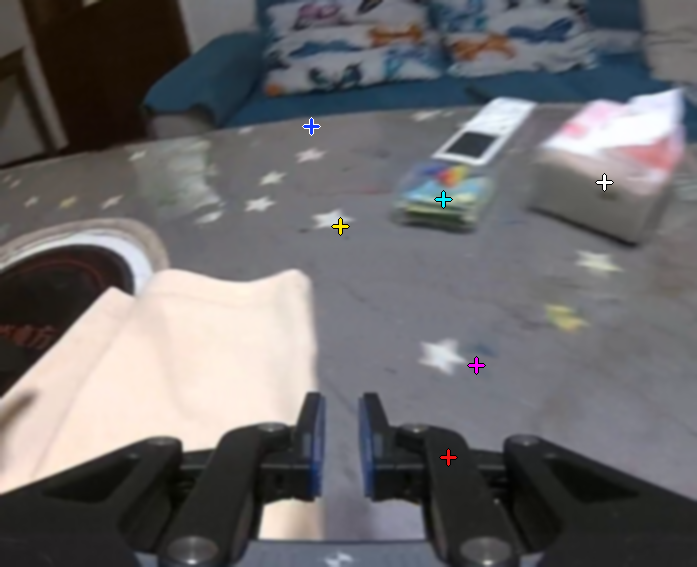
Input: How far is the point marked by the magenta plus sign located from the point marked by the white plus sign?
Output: approx 15.8 centimeters
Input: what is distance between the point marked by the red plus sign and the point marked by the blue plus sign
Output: About 49.2 centimeters, straight-line.
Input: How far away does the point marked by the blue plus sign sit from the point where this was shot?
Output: The depth is 52.8 centimeters.
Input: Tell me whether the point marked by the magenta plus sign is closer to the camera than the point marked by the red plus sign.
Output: no
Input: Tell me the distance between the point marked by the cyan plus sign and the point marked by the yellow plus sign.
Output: The distance is about 7.9 centimeters.
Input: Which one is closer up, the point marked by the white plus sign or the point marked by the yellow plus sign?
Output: The point marked by the white plus sign is the nearer one.
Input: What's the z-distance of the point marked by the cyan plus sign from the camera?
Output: Approximately 34.6 centimeters.
